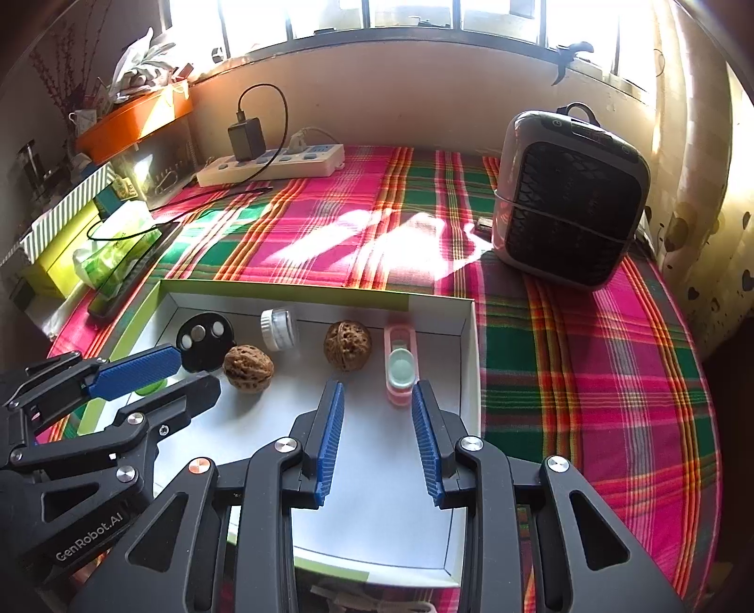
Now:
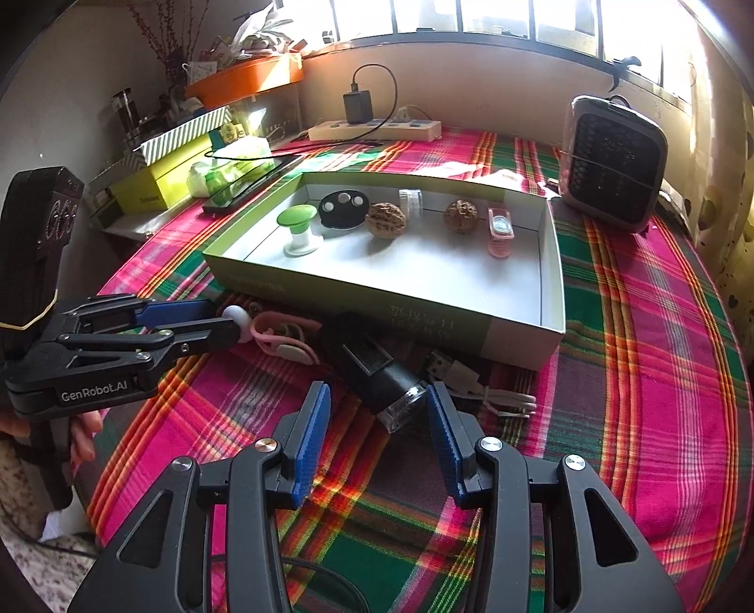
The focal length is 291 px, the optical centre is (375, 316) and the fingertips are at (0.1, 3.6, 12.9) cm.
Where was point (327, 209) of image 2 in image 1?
[185, 346]
